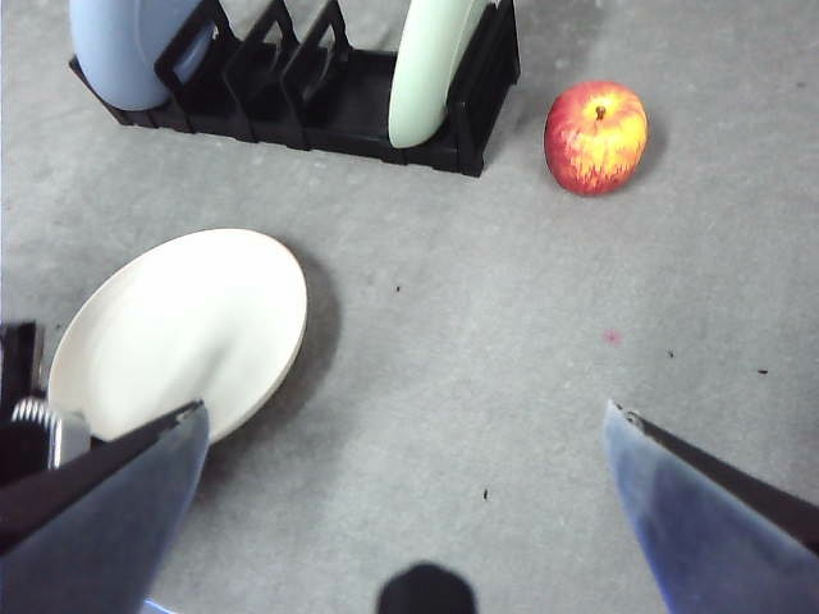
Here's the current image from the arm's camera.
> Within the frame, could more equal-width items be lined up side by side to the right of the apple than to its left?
No
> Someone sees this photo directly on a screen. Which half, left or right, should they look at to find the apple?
Right
